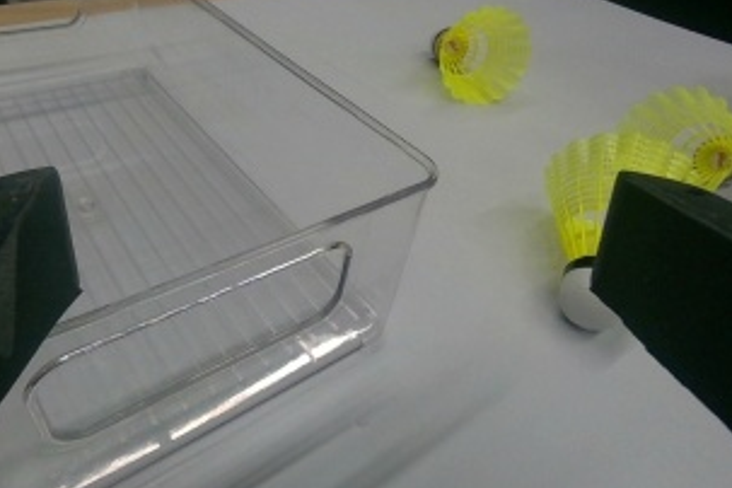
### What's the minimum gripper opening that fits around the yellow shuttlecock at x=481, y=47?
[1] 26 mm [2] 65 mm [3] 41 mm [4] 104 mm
2

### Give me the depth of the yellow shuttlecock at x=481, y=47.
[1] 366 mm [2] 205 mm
1

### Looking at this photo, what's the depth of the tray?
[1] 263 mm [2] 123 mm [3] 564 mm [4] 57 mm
1

